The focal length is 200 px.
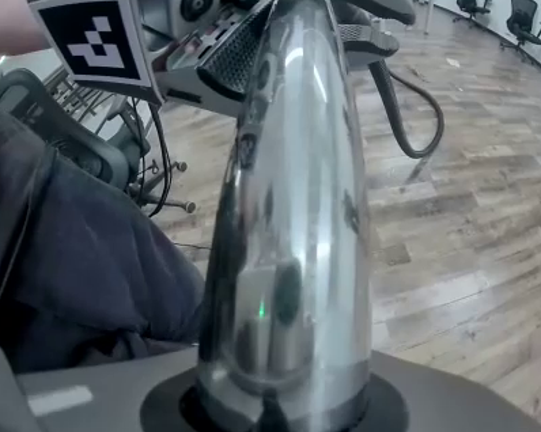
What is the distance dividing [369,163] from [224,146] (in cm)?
93.4

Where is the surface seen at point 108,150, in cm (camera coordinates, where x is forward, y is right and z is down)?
(70.2, -64.0, -27.2)

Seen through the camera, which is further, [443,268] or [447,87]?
[447,87]

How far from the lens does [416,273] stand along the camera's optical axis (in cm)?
71.9

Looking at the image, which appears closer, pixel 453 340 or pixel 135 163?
pixel 453 340

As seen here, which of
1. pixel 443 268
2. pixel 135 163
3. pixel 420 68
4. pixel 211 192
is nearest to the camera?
pixel 443 268

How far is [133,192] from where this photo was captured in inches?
43.38

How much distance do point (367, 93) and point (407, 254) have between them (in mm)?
1258

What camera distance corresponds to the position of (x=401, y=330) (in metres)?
0.630

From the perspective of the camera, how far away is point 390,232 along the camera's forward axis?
0.833m

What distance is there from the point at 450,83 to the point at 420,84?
0.337 metres

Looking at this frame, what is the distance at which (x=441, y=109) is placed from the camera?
1.145 meters

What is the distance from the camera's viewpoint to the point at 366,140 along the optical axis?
1130 millimetres

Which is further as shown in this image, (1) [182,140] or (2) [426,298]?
(1) [182,140]

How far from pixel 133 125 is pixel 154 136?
3.454 feet

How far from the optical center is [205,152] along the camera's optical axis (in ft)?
4.676

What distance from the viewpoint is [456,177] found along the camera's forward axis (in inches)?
34.55

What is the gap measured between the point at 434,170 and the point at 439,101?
774mm

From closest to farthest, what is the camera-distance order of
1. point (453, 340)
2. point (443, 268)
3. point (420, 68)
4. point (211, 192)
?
point (453, 340)
point (443, 268)
point (211, 192)
point (420, 68)

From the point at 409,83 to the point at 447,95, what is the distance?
0.318 metres

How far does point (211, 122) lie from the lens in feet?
5.311

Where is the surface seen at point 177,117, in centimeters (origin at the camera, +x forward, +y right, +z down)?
(184.9, -89.3, -95.6)

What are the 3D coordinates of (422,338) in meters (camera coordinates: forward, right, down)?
(0.591, 0.575, 0.457)
